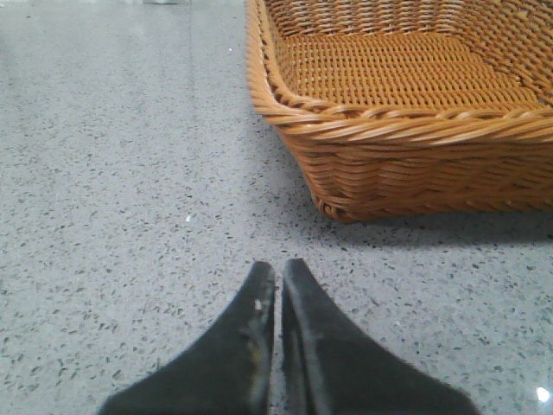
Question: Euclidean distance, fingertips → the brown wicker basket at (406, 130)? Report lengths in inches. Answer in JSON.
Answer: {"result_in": 3.0}

